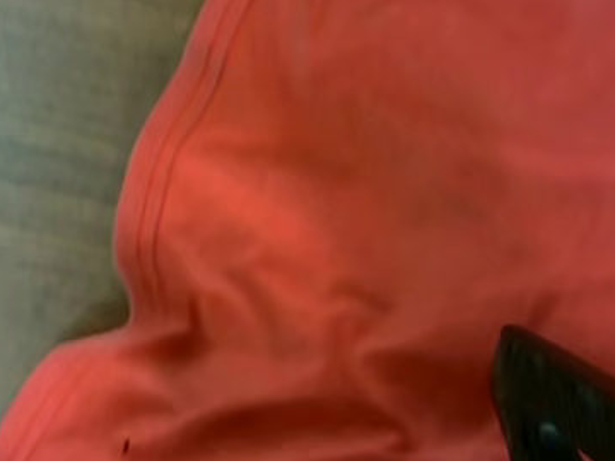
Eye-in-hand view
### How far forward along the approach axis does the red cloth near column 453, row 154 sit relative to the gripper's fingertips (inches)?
The red cloth near column 453, row 154 is 4 inches ahead.

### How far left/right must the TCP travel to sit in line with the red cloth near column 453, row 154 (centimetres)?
About 8 centimetres right.

